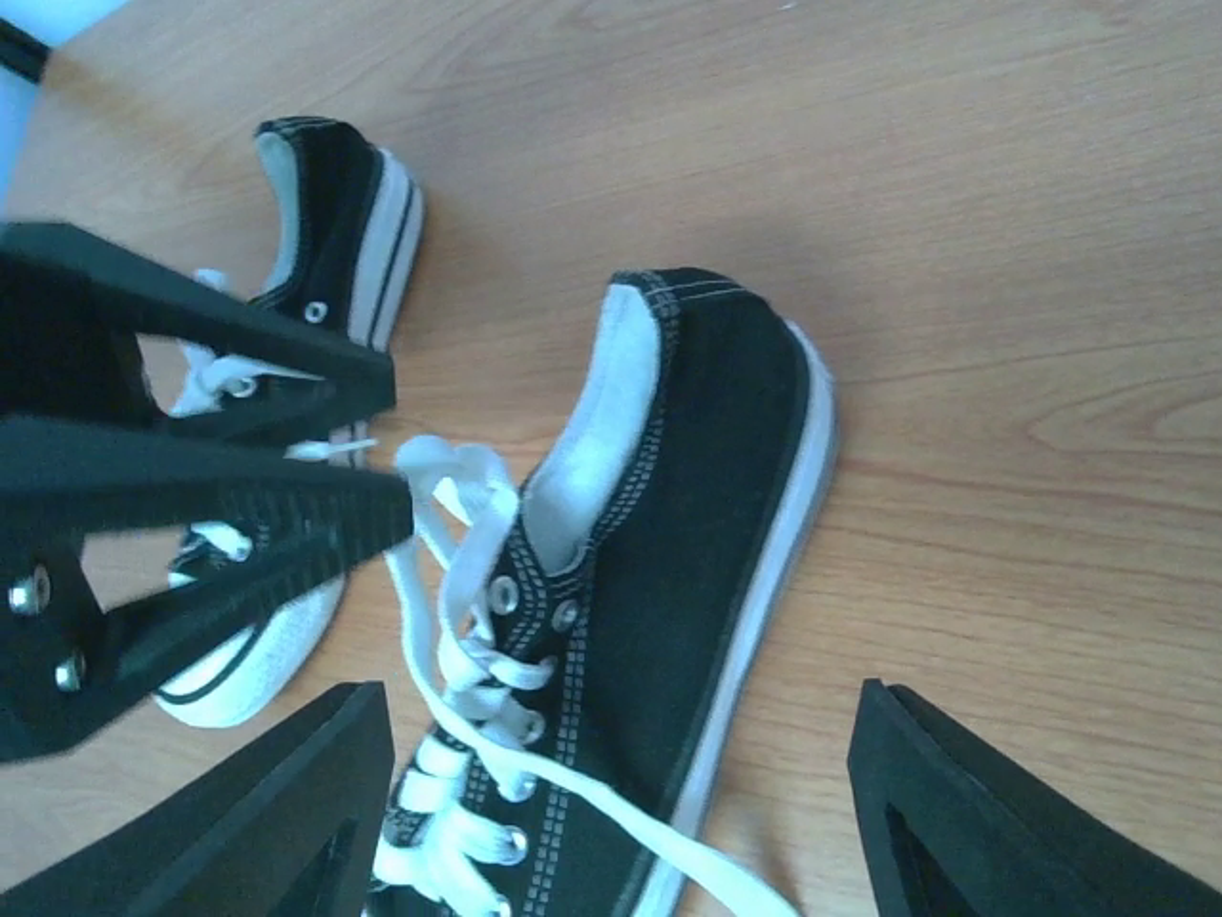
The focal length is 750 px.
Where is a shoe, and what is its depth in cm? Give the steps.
Location: (613, 587)
Edges: (396, 585), (773, 607)
Span in pixels = √((773 − 396)² + (607 − 585)²) = 378 px
Actual span ≈ 10.1 cm
Depth = focal length × actual span / span in pixels = 750 × 10.1 / 378 = 20.0 cm
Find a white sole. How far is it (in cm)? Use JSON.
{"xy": [812, 467], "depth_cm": 20.1}
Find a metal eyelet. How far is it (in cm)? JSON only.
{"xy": [503, 591], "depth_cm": 19.2}
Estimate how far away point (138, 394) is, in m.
0.173
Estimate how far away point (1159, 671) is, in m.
0.168
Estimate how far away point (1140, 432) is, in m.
0.181
